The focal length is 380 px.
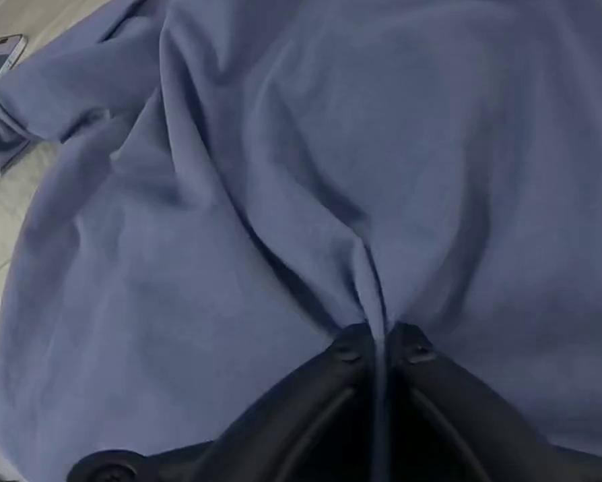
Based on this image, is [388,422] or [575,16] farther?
[575,16]

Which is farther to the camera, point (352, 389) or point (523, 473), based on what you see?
point (352, 389)

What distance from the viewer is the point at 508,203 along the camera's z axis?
120 mm

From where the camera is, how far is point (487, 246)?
120 mm

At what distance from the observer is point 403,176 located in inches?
5.13

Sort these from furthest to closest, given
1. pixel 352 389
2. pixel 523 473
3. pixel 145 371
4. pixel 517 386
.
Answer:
pixel 145 371, pixel 517 386, pixel 352 389, pixel 523 473

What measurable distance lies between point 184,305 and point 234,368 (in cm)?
2.8

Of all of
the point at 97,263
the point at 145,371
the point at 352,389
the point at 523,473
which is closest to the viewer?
the point at 523,473

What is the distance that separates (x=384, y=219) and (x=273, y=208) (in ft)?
0.127

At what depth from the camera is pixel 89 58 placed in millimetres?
165

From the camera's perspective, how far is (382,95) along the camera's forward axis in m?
0.140

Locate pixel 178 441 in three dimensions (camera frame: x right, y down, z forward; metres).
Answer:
(-0.045, 0.070, 0.122)

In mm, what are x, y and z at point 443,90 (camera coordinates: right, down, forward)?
(54, -57, 132)

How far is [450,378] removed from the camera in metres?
0.080

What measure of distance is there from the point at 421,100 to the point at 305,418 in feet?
0.383

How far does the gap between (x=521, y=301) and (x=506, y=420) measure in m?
0.058

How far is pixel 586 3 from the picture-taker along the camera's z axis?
0.432ft

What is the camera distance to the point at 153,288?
0.139 m

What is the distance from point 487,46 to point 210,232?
0.136 meters

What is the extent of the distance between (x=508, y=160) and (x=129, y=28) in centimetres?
20.3

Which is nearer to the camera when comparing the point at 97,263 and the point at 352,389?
the point at 352,389

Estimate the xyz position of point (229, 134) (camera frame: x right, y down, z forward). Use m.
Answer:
(-0.030, -0.042, 0.152)

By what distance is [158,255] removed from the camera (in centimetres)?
14.2
